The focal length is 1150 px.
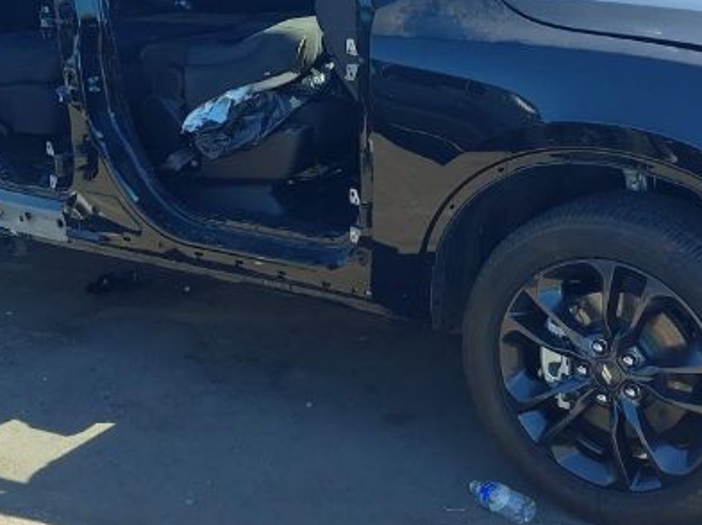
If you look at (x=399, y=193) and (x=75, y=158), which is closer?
(x=399, y=193)

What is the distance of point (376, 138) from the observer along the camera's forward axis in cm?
326

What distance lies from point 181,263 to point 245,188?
1.16 feet

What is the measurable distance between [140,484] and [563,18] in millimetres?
1836

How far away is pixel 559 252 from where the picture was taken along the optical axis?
2977 mm

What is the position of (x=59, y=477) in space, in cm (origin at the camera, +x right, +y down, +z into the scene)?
(-87, 64, 356)

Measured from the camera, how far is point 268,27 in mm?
4354

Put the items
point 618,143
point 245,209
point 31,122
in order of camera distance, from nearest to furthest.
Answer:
point 618,143 < point 245,209 < point 31,122

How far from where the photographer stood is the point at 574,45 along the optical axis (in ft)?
9.50

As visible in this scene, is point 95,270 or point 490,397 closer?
point 490,397

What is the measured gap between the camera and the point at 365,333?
444cm

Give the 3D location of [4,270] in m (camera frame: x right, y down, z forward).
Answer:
(-1.57, 0.03, 5.32)

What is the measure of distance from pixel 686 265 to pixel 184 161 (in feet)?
6.37

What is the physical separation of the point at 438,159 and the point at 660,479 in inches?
40.8

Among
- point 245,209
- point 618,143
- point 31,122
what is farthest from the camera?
point 31,122

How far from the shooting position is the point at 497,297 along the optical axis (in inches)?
123

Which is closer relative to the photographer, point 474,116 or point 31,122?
point 474,116

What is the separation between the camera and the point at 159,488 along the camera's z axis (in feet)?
11.4

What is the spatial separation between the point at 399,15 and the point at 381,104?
25 centimetres

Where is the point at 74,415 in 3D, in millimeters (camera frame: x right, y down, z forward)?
(-923, 507, 3945)

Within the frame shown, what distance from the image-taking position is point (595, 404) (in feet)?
10.2

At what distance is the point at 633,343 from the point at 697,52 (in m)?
0.76

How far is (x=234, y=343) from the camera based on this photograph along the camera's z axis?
4.41 metres
